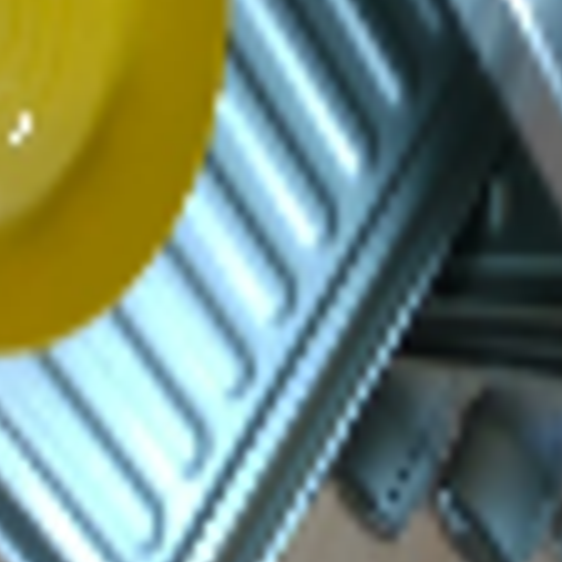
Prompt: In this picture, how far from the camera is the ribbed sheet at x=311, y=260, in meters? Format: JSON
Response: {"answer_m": 0.384}

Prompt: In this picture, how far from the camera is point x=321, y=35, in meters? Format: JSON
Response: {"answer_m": 0.385}

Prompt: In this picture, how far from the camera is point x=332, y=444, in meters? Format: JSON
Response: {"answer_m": 0.372}

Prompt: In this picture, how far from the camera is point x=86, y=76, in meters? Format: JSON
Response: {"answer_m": 0.353}

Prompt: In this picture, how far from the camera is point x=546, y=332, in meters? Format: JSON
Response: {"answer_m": 0.352}

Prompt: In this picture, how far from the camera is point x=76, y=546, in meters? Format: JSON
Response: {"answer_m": 0.359}

